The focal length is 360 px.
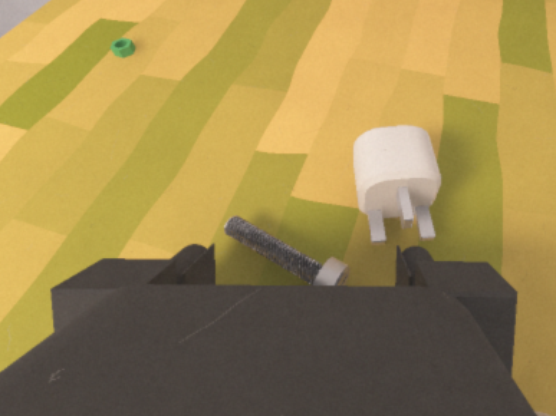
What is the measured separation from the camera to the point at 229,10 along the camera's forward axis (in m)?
0.280

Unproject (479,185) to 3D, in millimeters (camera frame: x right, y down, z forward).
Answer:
(105, -11, 172)

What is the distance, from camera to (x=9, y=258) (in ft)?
0.662

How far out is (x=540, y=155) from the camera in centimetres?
17.3

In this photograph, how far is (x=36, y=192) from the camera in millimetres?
219

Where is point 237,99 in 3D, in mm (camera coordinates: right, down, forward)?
(-24, -69, 230)

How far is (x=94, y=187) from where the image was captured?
0.215 metres

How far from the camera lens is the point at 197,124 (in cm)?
22.5

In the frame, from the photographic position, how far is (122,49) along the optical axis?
26.2cm

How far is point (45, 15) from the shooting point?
308 mm
